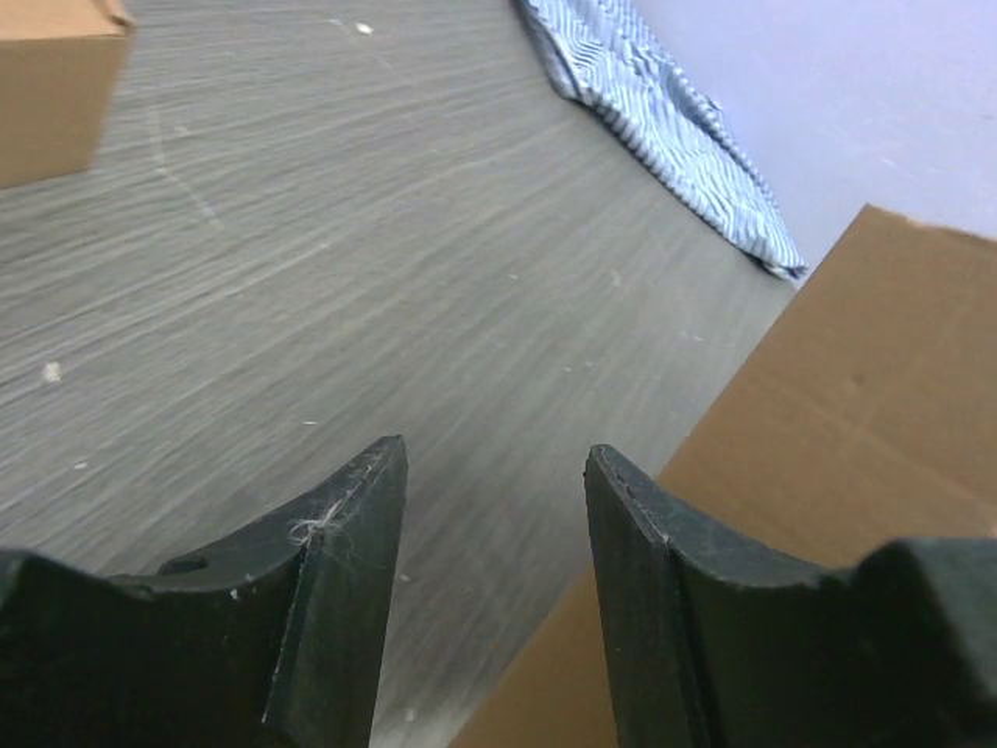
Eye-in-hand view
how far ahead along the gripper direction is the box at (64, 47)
7.5 centimetres from the fingertips.
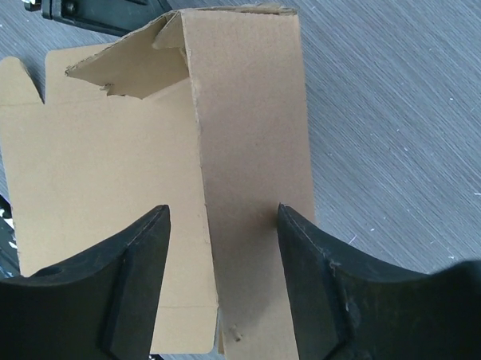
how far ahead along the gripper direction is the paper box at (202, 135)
1.6 centimetres from the fingertips.
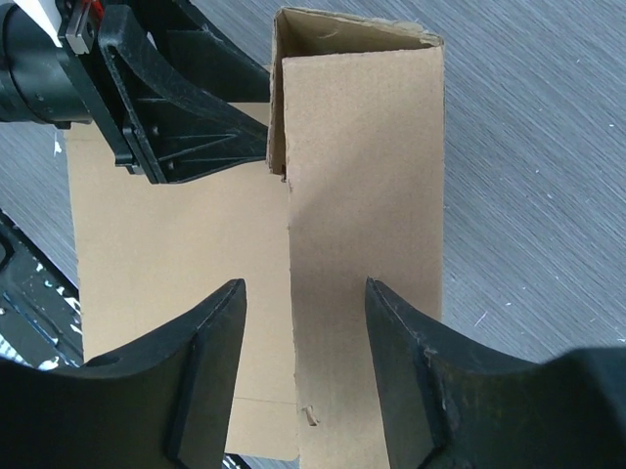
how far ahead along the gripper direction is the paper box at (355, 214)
2.0 centimetres from the fingertips.
